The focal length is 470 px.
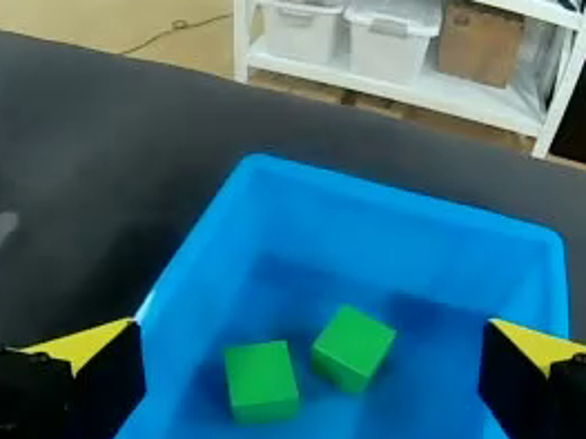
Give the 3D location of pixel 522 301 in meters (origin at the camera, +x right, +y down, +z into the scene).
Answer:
(0.117, 0.045, 0.221)

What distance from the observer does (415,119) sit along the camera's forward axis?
5.078 feet

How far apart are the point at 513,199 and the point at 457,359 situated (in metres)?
0.153

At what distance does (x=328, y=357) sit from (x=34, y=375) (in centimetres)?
14.9

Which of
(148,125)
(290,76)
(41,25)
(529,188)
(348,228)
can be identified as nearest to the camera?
(348,228)

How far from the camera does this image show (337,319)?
0.220 m

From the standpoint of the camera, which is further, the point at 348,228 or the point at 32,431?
the point at 348,228

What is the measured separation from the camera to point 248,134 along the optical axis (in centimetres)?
37.0

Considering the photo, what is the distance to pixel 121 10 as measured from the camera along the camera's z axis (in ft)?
7.001

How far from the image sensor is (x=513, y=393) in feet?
0.322

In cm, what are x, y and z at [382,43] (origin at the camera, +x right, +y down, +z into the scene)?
(27.3, -54.4, 137.2)

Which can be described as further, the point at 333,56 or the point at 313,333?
the point at 333,56

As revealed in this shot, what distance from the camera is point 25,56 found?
1.495 ft

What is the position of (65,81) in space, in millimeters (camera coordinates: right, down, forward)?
(-230, -131, 418)

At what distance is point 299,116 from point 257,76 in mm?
1371

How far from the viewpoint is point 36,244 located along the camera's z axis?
286 millimetres

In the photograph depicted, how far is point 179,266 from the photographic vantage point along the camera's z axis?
198mm

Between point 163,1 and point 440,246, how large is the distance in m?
2.402

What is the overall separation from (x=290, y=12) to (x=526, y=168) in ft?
4.049

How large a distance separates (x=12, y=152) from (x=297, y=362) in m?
0.292

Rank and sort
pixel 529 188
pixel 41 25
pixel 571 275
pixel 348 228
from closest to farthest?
pixel 348 228
pixel 571 275
pixel 529 188
pixel 41 25

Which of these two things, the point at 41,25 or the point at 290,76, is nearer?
the point at 290,76

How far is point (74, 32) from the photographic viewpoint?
6.497 ft
